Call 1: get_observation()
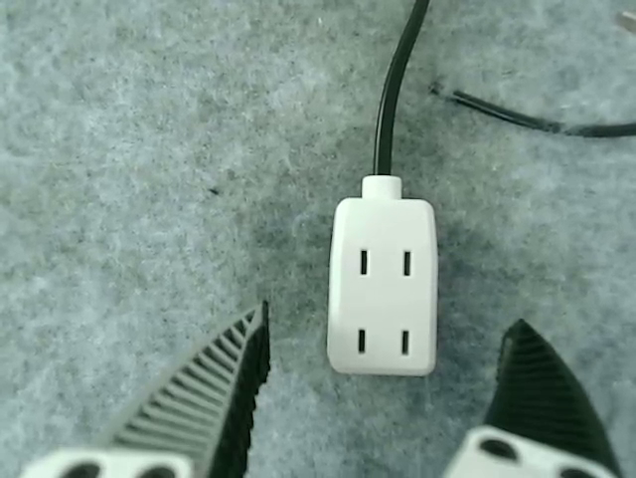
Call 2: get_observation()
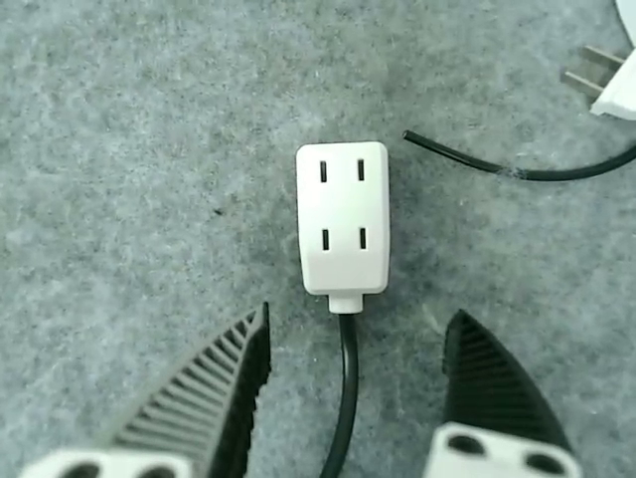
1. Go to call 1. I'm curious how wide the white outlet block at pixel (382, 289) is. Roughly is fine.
About 28 mm across.
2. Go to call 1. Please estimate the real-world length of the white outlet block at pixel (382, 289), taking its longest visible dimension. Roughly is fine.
52 mm end to end.
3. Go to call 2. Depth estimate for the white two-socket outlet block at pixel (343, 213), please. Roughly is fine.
Maybe 144 mm.
